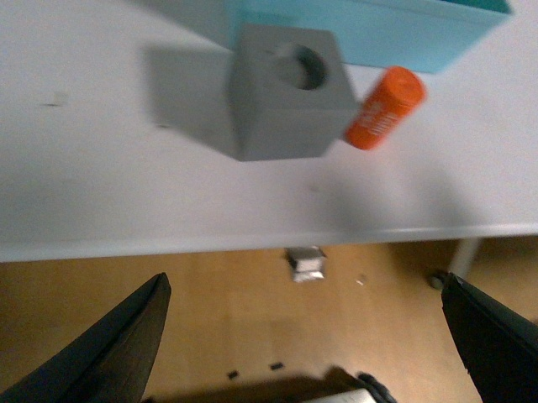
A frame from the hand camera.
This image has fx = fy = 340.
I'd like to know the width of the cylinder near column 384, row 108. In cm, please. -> about 4.0 cm
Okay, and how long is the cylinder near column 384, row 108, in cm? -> about 8.7 cm
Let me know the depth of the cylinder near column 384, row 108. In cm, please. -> about 30.8 cm
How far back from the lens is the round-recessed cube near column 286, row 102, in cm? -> about 25.7 cm
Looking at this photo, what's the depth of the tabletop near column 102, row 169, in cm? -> about 28.1 cm
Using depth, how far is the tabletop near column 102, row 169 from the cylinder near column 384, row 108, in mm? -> about 255 mm
